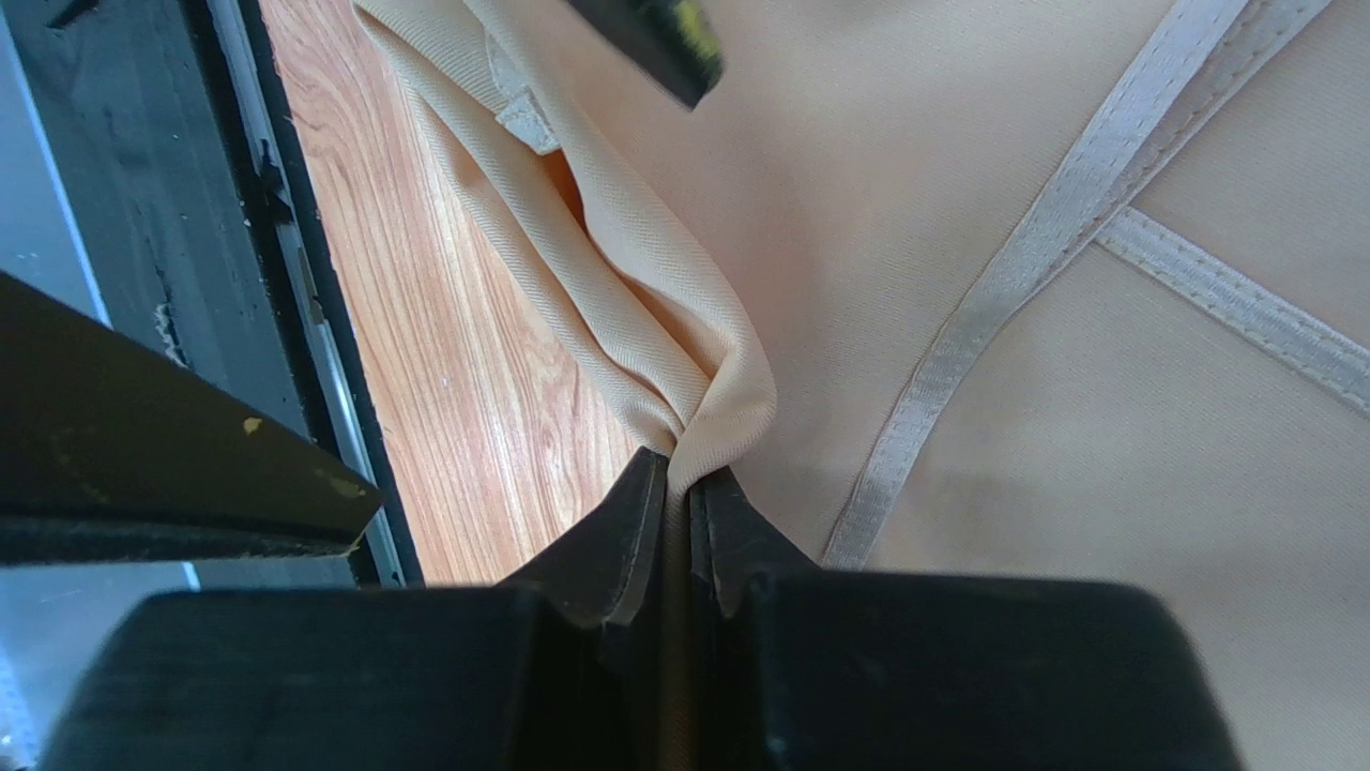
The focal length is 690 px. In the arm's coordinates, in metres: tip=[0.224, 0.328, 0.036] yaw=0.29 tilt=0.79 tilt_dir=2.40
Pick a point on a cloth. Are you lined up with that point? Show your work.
Cloth: pixel (749, 242)
Going straight down, the gripper lands at: (718, 434)
Gap right in the image ≈ 0.008 m
Gap up in the image ≈ 0.047 m
Image right, in the arm's axes = (cos(yaw), sin(yaw)) = (cos(0.29), sin(0.29)) = (0.958, 0.286)
Image up, in the arm's axes = (-sin(yaw), cos(yaw)) = (-0.286, 0.958)
Move = gap right · image right + gap up · image up = 0.008 · (0.958, 0.286) + 0.047 · (-0.286, 0.958) = (-0.006, 0.047) m
Target = tip + move = (0.224, 0.328) + (-0.006, 0.047) = (0.218, 0.375) m
Length of the move = √((-0.006)² + 0.047²) = 0.047 m
Lined up (within 0.02 m)? 0.047 ≥ 0.02, so no
